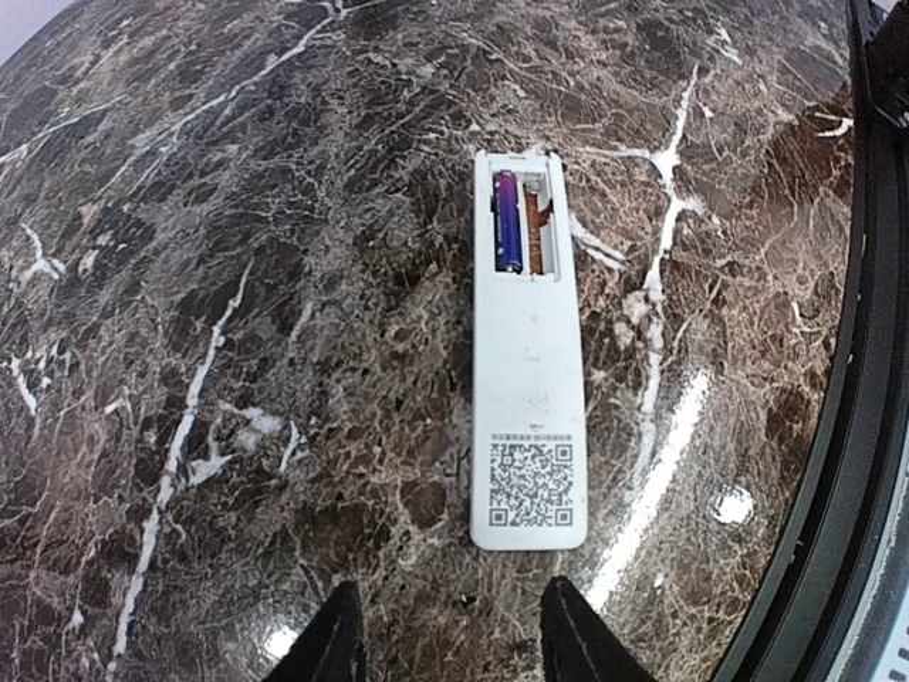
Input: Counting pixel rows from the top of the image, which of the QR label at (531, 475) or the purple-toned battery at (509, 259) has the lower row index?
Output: the purple-toned battery
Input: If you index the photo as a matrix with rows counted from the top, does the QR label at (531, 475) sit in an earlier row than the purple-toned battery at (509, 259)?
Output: no
